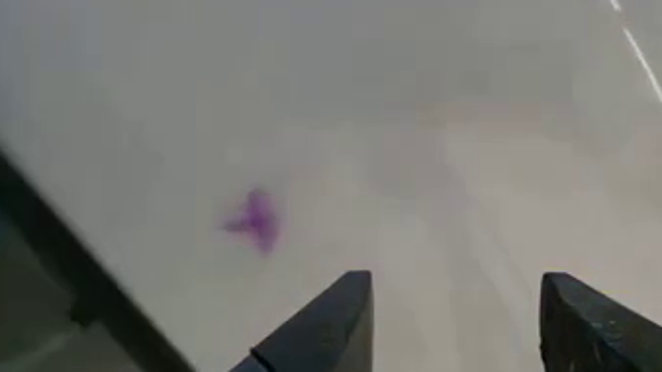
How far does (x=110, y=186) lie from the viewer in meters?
0.25

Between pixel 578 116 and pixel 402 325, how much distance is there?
0.339 ft

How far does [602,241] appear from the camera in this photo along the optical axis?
0.23m

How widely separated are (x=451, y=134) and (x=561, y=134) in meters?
0.04

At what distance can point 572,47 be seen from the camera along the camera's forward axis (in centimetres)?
20.8

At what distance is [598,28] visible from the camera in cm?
20.6

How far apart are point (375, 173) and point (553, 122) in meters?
0.07

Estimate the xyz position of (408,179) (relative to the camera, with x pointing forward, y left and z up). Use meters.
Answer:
(0.229, -0.029, 0.002)

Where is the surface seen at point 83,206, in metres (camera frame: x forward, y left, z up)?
(0.250, 0.091, -0.008)

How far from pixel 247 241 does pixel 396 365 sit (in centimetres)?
7.6

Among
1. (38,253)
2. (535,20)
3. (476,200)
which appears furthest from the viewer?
(38,253)

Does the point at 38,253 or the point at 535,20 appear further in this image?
the point at 38,253

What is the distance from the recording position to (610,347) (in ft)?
0.24

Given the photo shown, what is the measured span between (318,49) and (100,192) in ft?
0.32

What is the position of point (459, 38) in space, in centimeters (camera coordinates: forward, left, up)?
(21.3, -4.4, 5.0)

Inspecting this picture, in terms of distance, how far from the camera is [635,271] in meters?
0.23

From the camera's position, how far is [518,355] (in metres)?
0.24

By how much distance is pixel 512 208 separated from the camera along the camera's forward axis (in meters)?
0.23

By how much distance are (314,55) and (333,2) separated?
1.9cm

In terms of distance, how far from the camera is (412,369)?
0.824 feet

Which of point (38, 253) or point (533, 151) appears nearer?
point (533, 151)

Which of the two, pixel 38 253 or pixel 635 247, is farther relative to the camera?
pixel 38 253

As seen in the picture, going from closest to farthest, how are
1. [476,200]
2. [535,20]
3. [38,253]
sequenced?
[535,20] < [476,200] < [38,253]
